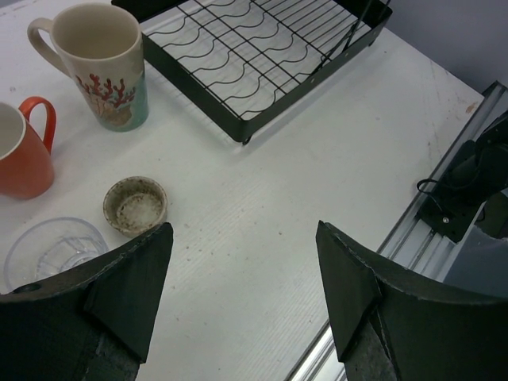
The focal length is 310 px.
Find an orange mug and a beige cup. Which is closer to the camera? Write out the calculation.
Orange mug: at (27, 174), depth ≈ 33.6 cm
Beige cup: at (96, 37), depth ≈ 37.4 cm
Comparison: 33.6 < 37.4
Closer to the camera: orange mug
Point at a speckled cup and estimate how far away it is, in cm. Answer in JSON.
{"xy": [135, 206], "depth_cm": 39.3}
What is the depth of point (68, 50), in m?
0.353
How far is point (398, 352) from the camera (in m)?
0.073
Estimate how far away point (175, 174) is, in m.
0.428
